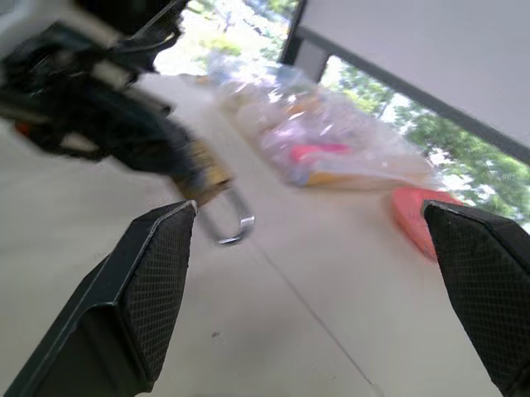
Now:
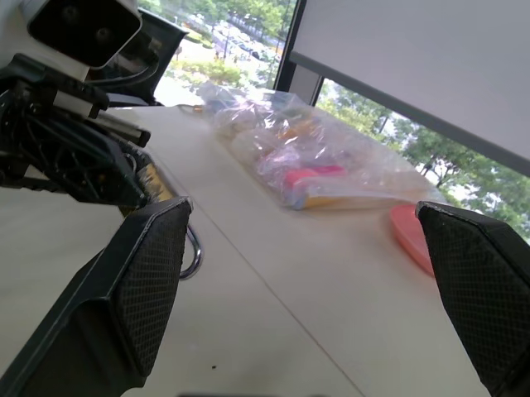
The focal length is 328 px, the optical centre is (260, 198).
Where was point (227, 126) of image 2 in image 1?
[231, 97]
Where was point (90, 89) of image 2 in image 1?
moved
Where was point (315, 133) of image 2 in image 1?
[320, 110]
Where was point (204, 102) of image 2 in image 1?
[208, 73]
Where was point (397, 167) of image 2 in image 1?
[399, 150]
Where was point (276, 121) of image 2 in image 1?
[281, 95]
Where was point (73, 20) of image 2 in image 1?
moved
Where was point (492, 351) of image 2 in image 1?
on the gripper
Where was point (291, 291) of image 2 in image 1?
[293, 265]
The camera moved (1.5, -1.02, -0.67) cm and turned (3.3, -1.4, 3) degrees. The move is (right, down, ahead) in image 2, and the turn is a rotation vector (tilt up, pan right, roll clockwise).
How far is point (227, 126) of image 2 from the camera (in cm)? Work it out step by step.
In image 1: (231, 97)
Lens distortion: small
Corrected for the turn = (231, 97) rotated by (-3.3, 1.4, -3) degrees = (235, 119)
Disparity in x = 235 - 227 = 8 px, too small to triangulate
Depth ≈ 58.1 cm
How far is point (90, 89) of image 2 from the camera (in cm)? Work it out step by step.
In image 1: it moved, so can't triangulate
Depth ≈ 16.2 cm
